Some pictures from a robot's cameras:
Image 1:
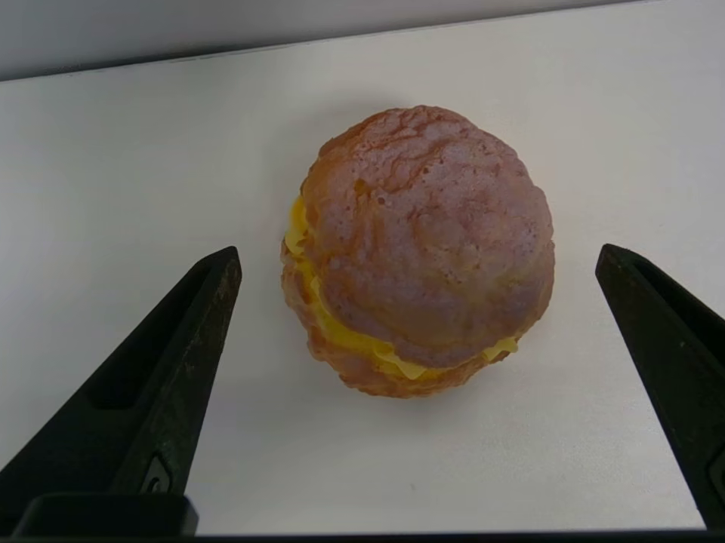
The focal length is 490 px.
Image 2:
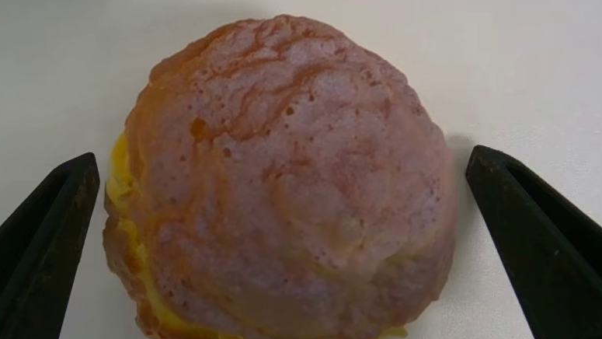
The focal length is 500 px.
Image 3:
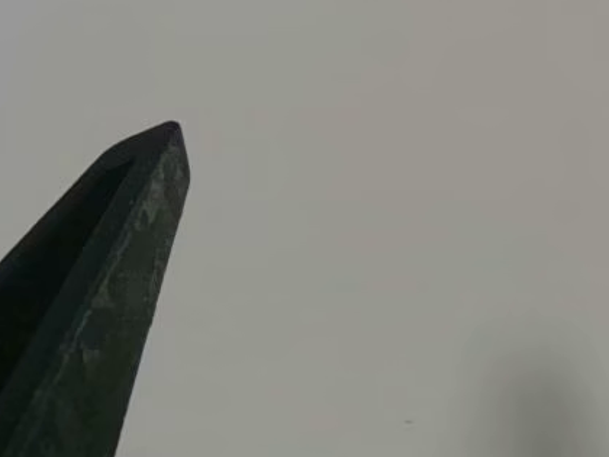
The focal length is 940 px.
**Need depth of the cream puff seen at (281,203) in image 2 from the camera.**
7.9 centimeters

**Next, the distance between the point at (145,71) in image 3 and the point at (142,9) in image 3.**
3.3 centimeters

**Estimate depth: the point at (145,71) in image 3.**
28.5 centimeters

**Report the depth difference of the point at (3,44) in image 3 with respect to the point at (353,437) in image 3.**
11.1 centimeters

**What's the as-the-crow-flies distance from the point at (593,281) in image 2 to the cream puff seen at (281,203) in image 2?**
5.1 centimeters

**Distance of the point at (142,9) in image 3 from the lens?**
30.8 centimeters

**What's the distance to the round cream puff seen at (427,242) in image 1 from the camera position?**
10.4 centimeters

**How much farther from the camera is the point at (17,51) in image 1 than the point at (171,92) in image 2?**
9.4 centimeters

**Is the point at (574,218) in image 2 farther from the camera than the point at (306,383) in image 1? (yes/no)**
No

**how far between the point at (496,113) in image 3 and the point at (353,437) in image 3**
10.3 centimeters

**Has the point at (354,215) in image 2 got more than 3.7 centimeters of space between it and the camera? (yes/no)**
Yes

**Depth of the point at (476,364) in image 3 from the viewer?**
20.0 centimeters

